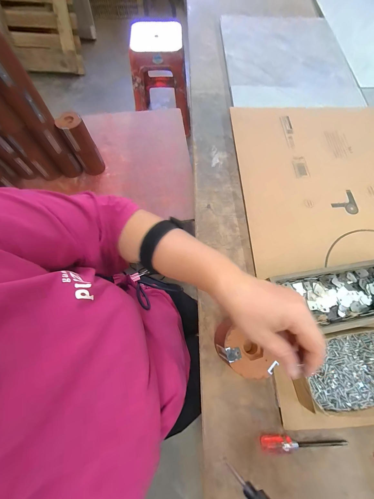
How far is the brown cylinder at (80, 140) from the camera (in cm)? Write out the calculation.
Edge pixels: (63, 113), (101, 174)
Actual span across the view ≈ 24.7 cm
Span in pixels = sqrt((101 - 63)^2 + (174 - 113)^2) = 72 px
Focal length ≈ 200 px
Distance from the camera = focal length * actual span / span in pixels = 200 * 24.7 / 72 = 68.6 cm
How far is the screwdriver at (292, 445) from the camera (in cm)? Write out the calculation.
Edge pixels: (259, 438), (347, 445)
Actual span across the view ≈ 13.6 cm
Span in pixels = sqrt((347 - 259)^2 + (445 - 438)^2) = 88 px
Distance from the camera = focal length * actual span / span in pixels = 200 * 13.6 / 88 = 30.9 cm
